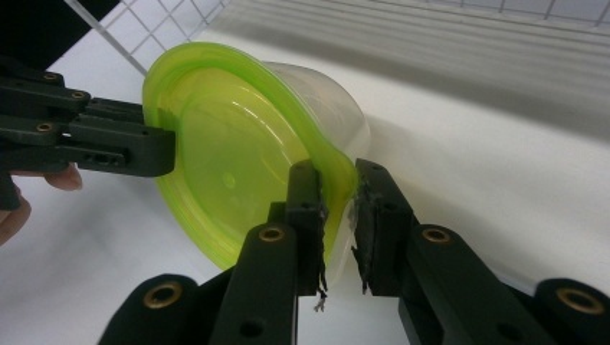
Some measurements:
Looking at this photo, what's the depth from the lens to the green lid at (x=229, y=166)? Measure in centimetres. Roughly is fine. 13 cm.
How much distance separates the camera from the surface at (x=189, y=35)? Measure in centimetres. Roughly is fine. 30 cm.
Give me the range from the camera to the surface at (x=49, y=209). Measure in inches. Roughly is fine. 11 in.
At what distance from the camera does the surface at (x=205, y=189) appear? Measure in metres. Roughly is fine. 0.15 m.
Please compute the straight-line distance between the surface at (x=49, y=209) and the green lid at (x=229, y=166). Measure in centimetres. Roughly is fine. 24 cm.
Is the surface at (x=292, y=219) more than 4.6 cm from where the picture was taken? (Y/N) Y.
